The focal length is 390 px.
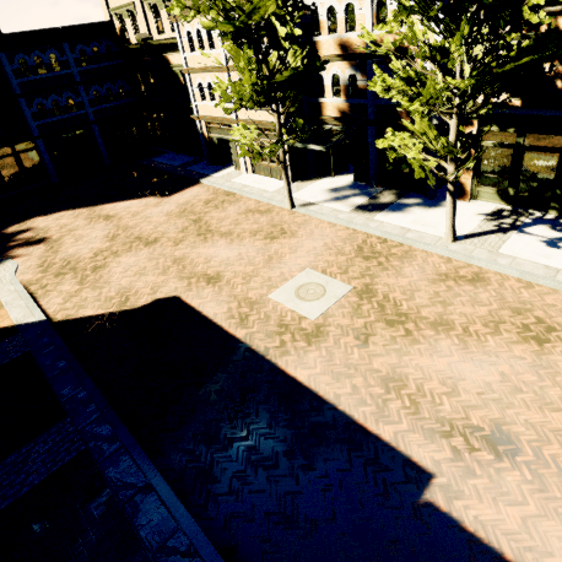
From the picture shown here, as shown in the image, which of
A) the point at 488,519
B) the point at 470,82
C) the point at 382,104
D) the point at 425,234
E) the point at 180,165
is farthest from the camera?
the point at 180,165

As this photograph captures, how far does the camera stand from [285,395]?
1017 cm

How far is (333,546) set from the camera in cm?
749

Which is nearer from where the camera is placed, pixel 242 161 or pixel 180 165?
pixel 242 161

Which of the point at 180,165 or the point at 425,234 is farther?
the point at 180,165

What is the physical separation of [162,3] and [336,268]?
805 inches

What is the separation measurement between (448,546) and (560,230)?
11804 mm

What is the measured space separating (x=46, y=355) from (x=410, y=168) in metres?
16.1

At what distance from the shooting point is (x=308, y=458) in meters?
8.82

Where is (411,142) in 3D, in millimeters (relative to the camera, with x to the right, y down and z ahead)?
(4592, -4902, 13438)

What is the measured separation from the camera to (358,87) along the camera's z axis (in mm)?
17132

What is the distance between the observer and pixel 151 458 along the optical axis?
9295 mm

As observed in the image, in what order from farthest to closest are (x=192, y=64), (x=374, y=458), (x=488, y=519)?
(x=192, y=64)
(x=374, y=458)
(x=488, y=519)

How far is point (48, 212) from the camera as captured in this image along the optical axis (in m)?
23.1

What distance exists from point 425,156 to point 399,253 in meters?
3.57

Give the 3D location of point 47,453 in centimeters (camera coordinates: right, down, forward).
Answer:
(-547, 395, 957)

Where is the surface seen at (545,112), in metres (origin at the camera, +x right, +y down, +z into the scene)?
(9.08, -5.84, 13.11)

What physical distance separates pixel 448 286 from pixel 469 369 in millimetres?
3396

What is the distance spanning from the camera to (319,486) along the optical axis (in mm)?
8334

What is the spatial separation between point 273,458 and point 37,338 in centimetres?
915

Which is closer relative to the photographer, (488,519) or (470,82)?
(488,519)

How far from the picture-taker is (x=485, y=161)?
51.6ft

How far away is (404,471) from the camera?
27.4 ft
